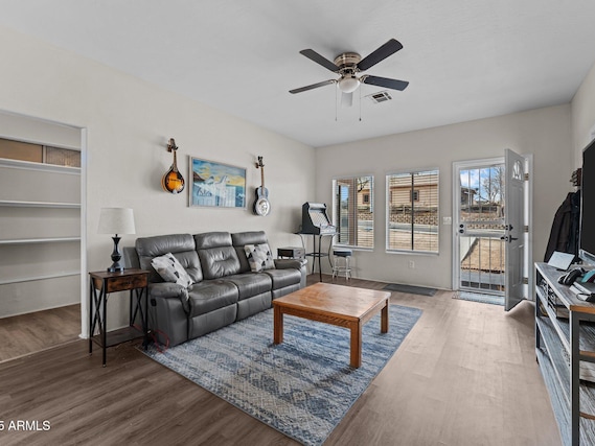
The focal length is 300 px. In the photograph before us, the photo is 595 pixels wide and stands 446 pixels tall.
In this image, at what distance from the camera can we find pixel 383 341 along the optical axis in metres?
2.84

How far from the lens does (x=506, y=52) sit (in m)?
2.69

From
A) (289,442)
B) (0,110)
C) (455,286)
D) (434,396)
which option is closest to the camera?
(289,442)

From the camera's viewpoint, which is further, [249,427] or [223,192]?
[223,192]

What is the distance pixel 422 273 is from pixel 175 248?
397 cm

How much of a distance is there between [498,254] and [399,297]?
1815 mm

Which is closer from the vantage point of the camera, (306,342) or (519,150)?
(306,342)

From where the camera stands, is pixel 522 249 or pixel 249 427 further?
pixel 522 249

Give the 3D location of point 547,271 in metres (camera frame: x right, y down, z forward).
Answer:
(1.85, 0.36, 2.11)

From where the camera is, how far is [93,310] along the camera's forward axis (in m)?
3.09

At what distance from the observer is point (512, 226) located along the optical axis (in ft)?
12.2

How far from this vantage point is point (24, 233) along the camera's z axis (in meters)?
3.81

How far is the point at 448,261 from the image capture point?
4783 millimetres

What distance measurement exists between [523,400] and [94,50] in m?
4.54

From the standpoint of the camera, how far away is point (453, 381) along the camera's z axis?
214cm

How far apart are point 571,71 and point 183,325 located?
4729 millimetres

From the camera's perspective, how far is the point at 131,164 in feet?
11.2

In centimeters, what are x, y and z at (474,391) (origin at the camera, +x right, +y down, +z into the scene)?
(124, 118, 202)

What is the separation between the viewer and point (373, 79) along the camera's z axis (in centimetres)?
272

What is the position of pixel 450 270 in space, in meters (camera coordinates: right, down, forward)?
(2.53, 0.78, 4.77)

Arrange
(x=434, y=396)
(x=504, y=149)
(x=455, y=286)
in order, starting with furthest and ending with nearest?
(x=455, y=286)
(x=504, y=149)
(x=434, y=396)

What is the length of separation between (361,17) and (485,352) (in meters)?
3.04

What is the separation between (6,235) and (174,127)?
7.68 feet
